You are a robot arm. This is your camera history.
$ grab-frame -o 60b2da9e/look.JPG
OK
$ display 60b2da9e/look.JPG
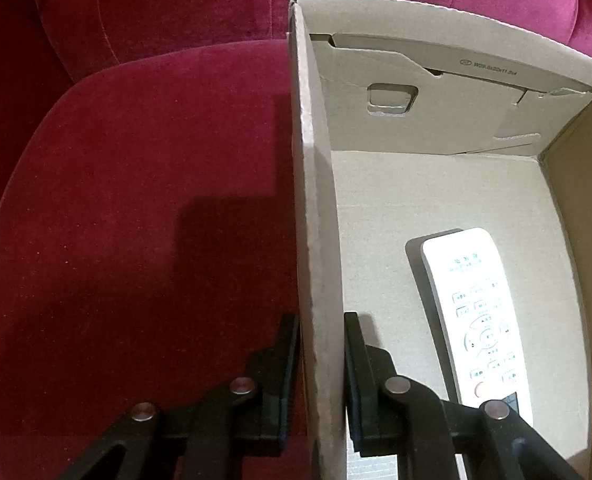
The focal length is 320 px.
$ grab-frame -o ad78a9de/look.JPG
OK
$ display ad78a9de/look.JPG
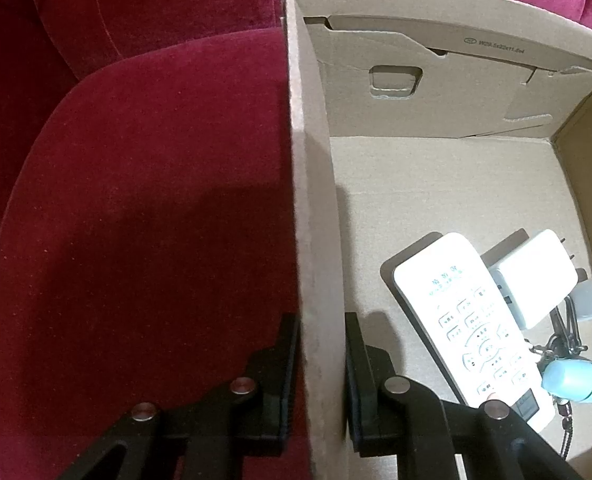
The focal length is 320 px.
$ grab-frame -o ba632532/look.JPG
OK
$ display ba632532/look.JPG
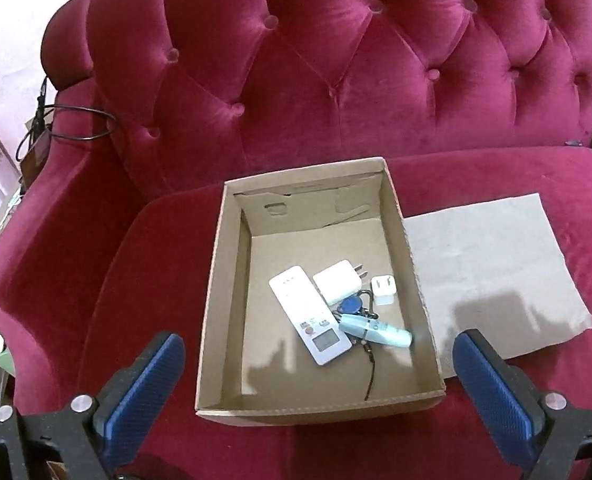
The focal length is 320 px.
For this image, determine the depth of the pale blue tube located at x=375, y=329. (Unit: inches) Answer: About 13.8 inches.
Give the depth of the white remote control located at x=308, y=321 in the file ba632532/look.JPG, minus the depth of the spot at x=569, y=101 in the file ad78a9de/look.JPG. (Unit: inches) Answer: 9.2 inches.
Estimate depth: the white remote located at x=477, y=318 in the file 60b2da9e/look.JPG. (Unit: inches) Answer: About 5.9 inches.
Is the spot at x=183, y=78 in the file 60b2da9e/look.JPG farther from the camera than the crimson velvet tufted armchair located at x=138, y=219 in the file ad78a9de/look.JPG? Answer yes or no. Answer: Yes.
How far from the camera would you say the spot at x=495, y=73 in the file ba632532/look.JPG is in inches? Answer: About 18.0 inches.
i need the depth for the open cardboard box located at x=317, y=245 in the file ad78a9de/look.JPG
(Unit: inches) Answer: About 3.0 inches.
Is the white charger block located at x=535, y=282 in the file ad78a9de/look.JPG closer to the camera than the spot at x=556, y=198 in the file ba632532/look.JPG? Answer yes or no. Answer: Yes.
